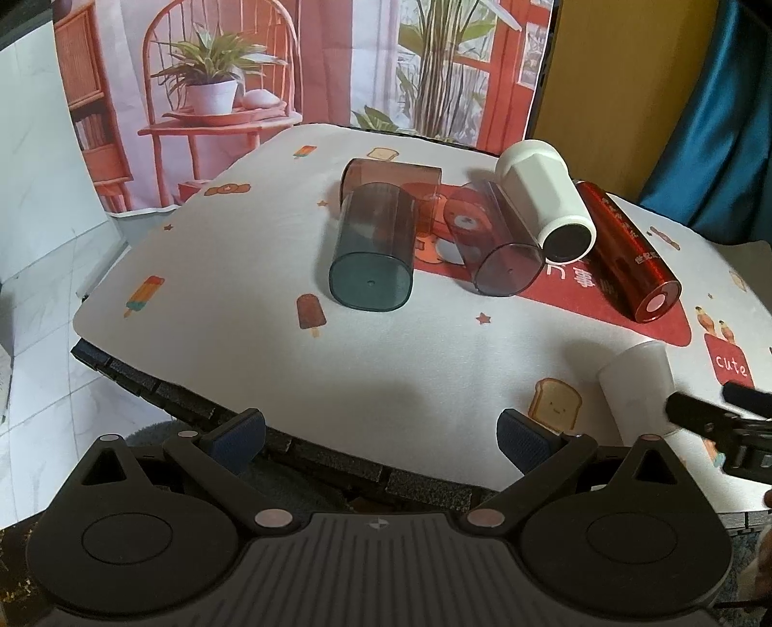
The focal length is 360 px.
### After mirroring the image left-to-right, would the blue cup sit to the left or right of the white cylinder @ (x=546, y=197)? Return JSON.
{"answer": "right"}

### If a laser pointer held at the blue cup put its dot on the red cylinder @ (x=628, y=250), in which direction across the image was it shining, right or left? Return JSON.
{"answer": "right"}

